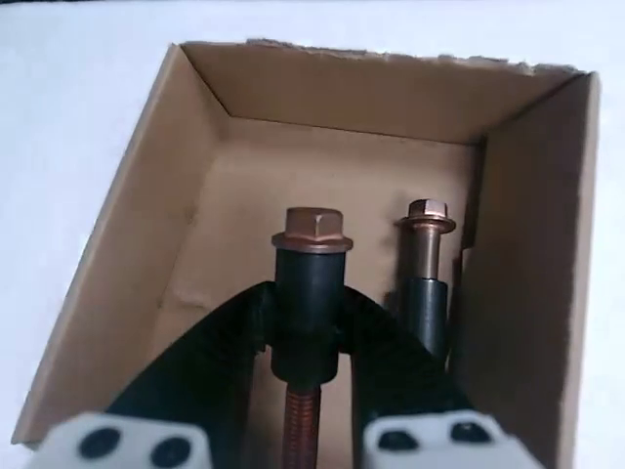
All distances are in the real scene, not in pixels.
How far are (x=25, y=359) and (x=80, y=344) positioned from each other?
0.250 ft

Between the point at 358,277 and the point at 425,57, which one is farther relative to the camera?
the point at 358,277

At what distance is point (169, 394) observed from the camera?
0.087 metres

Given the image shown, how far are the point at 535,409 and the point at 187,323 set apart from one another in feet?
0.448

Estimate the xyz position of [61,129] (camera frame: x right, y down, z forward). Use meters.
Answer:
(-0.148, -0.060, 0.250)

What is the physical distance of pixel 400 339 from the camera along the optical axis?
0.111 m

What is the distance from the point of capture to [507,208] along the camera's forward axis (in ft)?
0.501

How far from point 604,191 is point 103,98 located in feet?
0.841

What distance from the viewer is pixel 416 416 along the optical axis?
8.2cm

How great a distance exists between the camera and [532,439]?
0.110 metres

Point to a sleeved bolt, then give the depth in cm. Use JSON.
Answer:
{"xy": [310, 264], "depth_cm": 12.0}

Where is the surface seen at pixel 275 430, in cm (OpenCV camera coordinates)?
(-1.8, 7.4, 16.8)

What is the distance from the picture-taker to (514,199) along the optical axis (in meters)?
0.151

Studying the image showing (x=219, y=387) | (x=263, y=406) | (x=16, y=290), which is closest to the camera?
(x=219, y=387)

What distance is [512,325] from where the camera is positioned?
0.427 ft

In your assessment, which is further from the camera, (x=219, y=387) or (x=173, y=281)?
(x=173, y=281)

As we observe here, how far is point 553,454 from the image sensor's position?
103 millimetres

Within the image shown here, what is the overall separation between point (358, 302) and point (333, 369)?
0.069ft

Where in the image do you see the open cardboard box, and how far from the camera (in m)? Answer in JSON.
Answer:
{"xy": [128, 245], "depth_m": 0.168}
